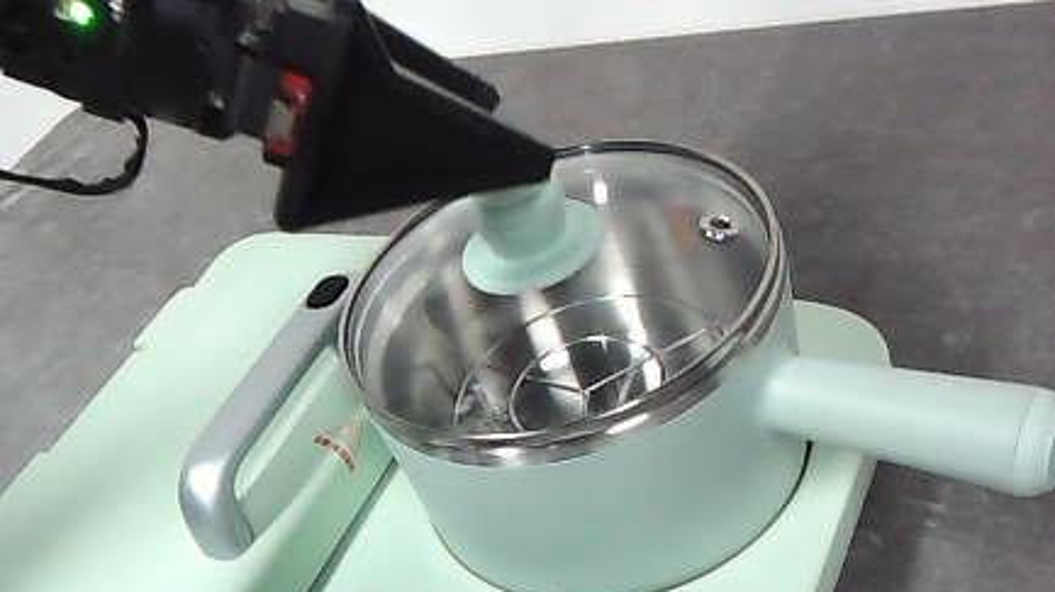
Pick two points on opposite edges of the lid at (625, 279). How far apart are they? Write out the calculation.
Physical span ~ 14.9 cm
Endpoints: (365, 393), (771, 216)
Apparent span = sqrt((771 - 365)**2 + (393 - 216)**2) = 443 px
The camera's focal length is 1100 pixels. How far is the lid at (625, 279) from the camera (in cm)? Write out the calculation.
Distance = focal length * physical span / apparent span = 1100 * 14.9 / 443 = 37.0 cm
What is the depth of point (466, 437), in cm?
35.6
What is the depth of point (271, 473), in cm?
44.7
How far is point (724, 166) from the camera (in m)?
0.382
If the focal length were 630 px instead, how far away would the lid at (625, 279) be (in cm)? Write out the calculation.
Distance = focal length * physical span / apparent span = 630 * 14.9 / 443 = 21.2 cm
